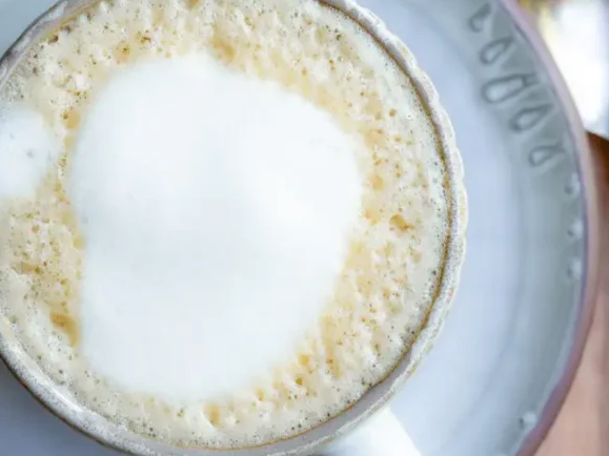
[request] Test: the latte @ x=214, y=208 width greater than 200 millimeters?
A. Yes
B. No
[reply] B. No
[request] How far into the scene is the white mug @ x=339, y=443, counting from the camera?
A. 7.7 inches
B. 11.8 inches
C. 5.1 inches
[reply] B. 11.8 inches
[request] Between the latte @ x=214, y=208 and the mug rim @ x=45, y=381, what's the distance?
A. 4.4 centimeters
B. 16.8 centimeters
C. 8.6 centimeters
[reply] A. 4.4 centimeters
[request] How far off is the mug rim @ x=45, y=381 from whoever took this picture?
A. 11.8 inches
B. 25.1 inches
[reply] A. 11.8 inches
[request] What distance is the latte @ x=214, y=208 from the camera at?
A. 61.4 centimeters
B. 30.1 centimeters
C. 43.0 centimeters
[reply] B. 30.1 centimeters
